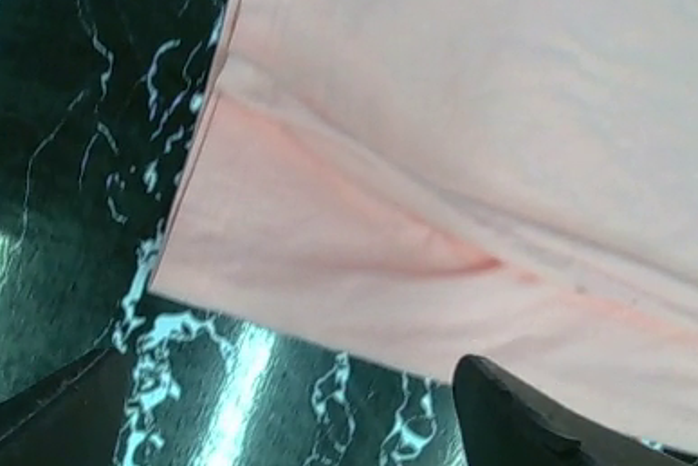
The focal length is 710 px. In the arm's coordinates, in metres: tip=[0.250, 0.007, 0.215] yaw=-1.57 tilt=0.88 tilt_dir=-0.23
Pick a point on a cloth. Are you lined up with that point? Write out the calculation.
Cloth: at (531, 120)
Spot straight below the gripper: (180, 305)
Offset right in the picture ≈ 0.196 m
Offset up in the picture ≈ 0.104 m
Picture right, in the arm's axes = (cos(yaw), sin(yaw)) = (cos(-1.57), sin(-1.57)) = (0.001, -1.000)
Picture up, in the arm's axes = (-sin(yaw), cos(yaw)) = (1.000, 0.001)
Move = offset right · picture right + offset up · picture up = 0.196 · (0.001, -1.000) + 0.104 · (1.000, 0.001) = (0.104, -0.196) m
Target = tip + move = (0.250, 0.007) + (0.104, -0.196) = (0.354, -0.189) m
Distance to move = √(0.104² + (-0.196)²) = 0.222 m
Lined up (within 0.02 m)? 0.222 ≥ 0.02, so no
